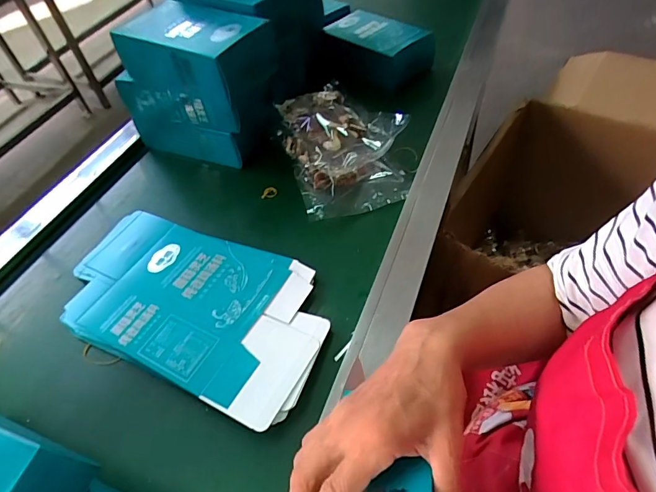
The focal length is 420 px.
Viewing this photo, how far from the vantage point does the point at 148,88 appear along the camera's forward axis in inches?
26.34

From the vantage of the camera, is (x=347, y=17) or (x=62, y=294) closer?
(x=62, y=294)

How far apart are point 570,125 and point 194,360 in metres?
1.02

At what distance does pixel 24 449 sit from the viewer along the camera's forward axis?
1.039ft

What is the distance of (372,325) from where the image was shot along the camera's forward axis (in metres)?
0.51

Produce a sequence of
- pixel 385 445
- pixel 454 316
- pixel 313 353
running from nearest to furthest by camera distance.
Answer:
pixel 385 445 < pixel 454 316 < pixel 313 353

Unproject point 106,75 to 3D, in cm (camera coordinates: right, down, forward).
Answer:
(-114.0, -87.8, 215.2)

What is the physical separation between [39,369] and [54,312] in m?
0.09

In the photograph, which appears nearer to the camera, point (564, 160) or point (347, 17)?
point (347, 17)

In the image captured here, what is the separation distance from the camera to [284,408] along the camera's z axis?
461mm

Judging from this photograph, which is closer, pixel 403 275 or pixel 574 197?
pixel 403 275

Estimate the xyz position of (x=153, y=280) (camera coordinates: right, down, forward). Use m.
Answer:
(-0.249, 0.049, 0.597)

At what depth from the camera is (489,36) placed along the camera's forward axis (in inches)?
35.14

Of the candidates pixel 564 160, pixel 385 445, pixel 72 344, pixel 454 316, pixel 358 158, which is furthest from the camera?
pixel 564 160

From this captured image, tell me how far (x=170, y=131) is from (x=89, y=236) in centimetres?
22.8

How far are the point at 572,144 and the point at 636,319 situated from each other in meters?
0.99

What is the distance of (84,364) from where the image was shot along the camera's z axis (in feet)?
1.77

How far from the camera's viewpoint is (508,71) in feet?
4.00

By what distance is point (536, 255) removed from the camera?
112.0 centimetres

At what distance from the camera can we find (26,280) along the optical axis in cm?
64.9

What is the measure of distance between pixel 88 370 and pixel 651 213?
60.8 centimetres

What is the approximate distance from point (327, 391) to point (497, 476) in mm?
195

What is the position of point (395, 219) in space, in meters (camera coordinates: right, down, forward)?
(0.104, -0.040, 0.642)
